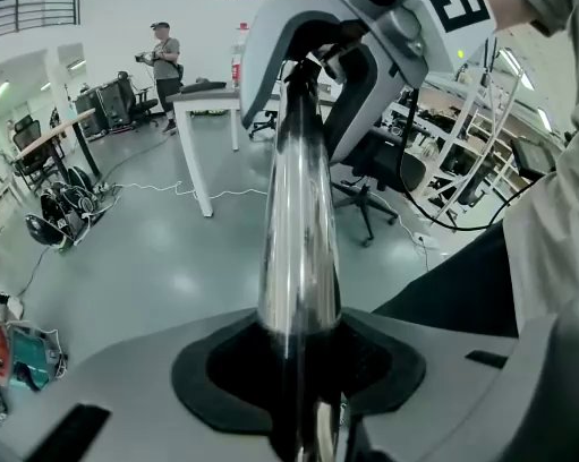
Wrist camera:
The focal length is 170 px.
What is the depth value of the spot at pixel x=239, y=224, in cm?
About 111 cm.
From the camera, how far is the spot at pixel x=156, y=97, in cm?
About 241 cm.
Relative to the camera, is the spot at pixel x=186, y=189 nearer than the spot at pixel x=213, y=154?
Yes.
